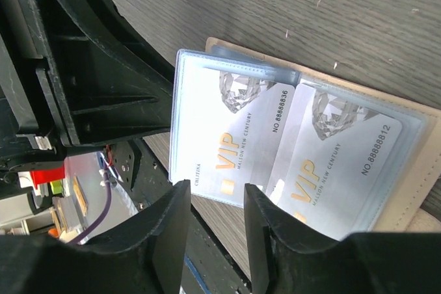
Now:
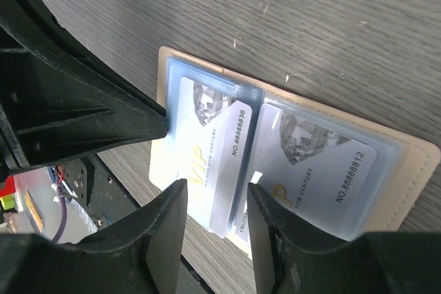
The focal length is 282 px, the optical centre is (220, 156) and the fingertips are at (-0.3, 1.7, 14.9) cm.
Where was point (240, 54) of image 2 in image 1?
[291, 44]
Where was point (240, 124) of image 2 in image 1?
[282, 103]
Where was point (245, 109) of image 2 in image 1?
[288, 89]
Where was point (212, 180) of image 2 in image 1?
[247, 161]
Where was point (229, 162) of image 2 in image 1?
[267, 141]
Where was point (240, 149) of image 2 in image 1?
[281, 126]
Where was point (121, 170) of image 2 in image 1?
[166, 156]
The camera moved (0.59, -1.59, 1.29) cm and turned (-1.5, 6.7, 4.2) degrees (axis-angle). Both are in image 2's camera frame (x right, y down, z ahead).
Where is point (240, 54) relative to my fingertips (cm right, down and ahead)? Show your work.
Match in image 1: (291, 44)
Lens distortion: small
Without the rotation = (291, 44) rotated by (1.5, -6.7, -4.2) degrees = (249, 34)
Parallax in y = 34 − 54 = -20 px
Pixels from centre = 34 − 156 = -122 px
Depth = (focal length × move down − pixels from centre × move ahead) ÷ parallax = (282 × (-1.59) − (-122) × 1.29) ÷ (-20) = (-448.38 − (-157.38)) ÷ (-20) = -291 ÷ (-20) = 14.6 cm
Right of the camera = (x − centre x) × depth ÷ focal length = (240 − 220) × 14.6 ÷ 282 = 1.0 cm
Down from the camera = (y − centre y) × depth ÷ focal length = (54 − 156) × 14.6 ÷ 282 = -5.3 cm
From the fingertips = (right, down, depth) − fingertips = (1.0, -5.3, 14.6) − (-0.3, 1.7, 14.9) = (1.3, -7.0, -0.3) cm
Between the fingers? no
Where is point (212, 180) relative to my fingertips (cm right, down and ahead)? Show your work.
Match in image 1: (247, 161)
Lens distortion: small
Without the rotation = (247, 161) rotated by (1.5, -6.7, -4.2) degrees = (214, 153)
Parallax in y = 153 − 180 = -27 px
Pixels from centre = 153 − 156 = -3 px
Depth = (focal length × move down − pixels from centre × move ahead) ÷ parallax = (282 × (-1.59) − (-3) × 1.29) ÷ (-27) = (-448.38 − (-3.87)) ÷ (-27) = -444.51 ÷ (-27) = 16.5 cm
Right of the camera = (x − centre x) × depth ÷ focal length = (212 − 220) × 16.5 ÷ 282 = -0.5 cm
Down from the camera = (y − centre y) × depth ÷ focal length = (180 − 156) × 16.5 ÷ 282 = 1.4 cm
From the fingertips = (right, down, depth) − fingertips = (-0.5, 1.4, 16.5) − (-0.3, 1.7, 14.9) = (-0.2, -0.3, 1.6) cm
Between the fingers? maybe
